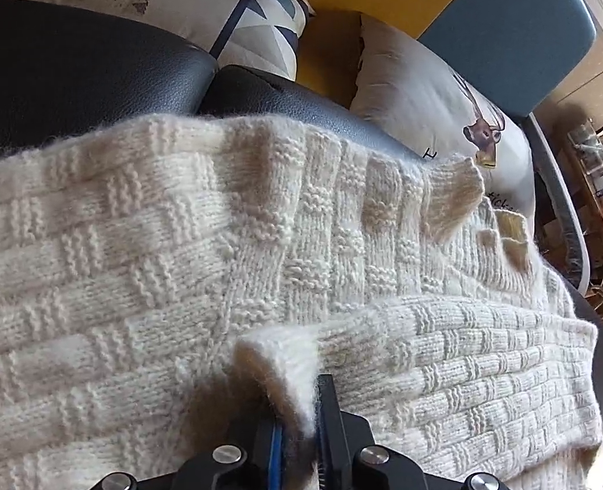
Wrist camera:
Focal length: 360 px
<question>Work out which of the deer cushion located at <442, 114> and the cream sweater located at <75, 301> is closer to the camera.</question>
<answer>The cream sweater.</answer>
<question>Give me the direct distance from the cream sweater located at <75, 301> to the deer cushion located at <442, 114>. A rough figure will do.</question>
<answer>24 in.</answer>
<question>Is it pixel <268, 99> or pixel <77, 208> that's farther from the camera?</question>
<answer>Pixel <268, 99>.</answer>
